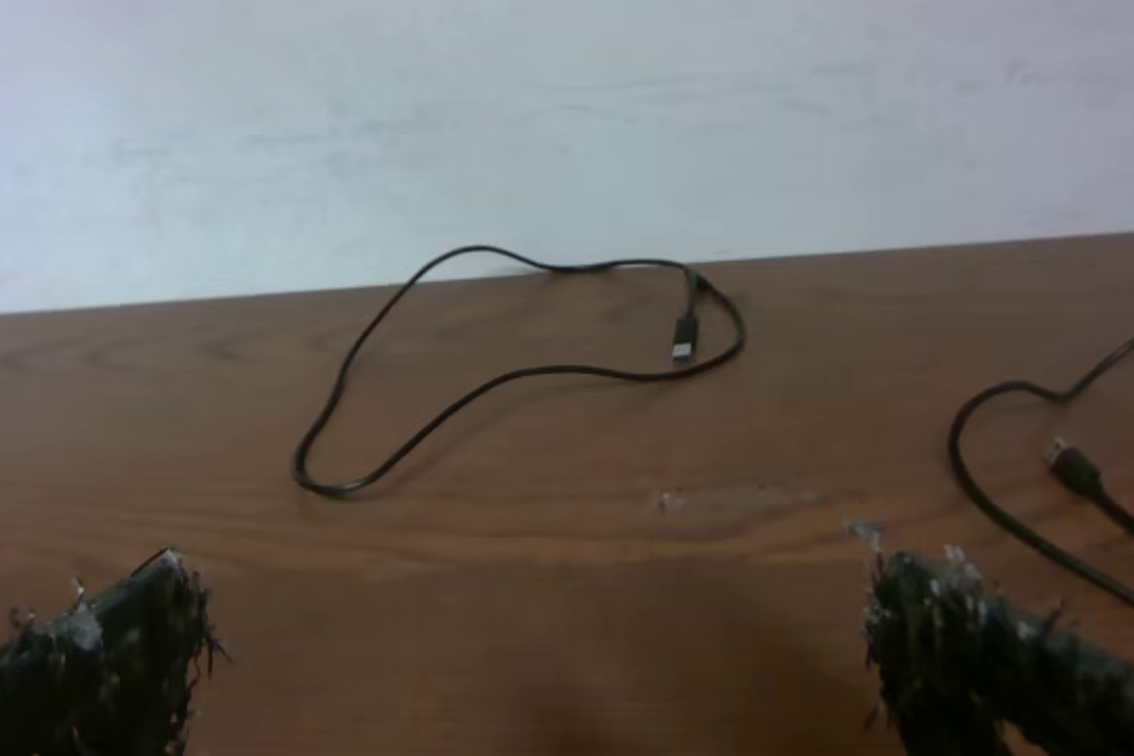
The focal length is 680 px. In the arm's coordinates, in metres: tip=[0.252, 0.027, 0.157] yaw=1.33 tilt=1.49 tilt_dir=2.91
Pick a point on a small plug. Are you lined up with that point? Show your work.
Small plug: pixel (1076, 471)
Where the gripper would land if lowered vertically: below the picture
Gap right in the picture ≈ 0.253 m
Gap up in the picture ≈ 0.200 m
Picture right, in the arm's axes = (cos(yaw), sin(yaw)) = (cos(1.33), sin(1.33)) = (0.238, 0.971)
Picture up, in the arm's axes = (-sin(yaw), cos(yaw)) = (-0.971, 0.238)
Move = gap right * picture right + gap up * picture up = 0.253 * (0.238, 0.971) + 0.200 * (-0.971, 0.238) = (-0.134, 0.293) m
New position = tip + move = (0.252, 0.027) + (-0.134, 0.293) = (0.118, 0.320) m
Distance to move = sqrt((-0.134)^2 + 0.293^2) = 0.322 m
Lined up (within 0.02 m)? 0.322 >= 0.02, so no
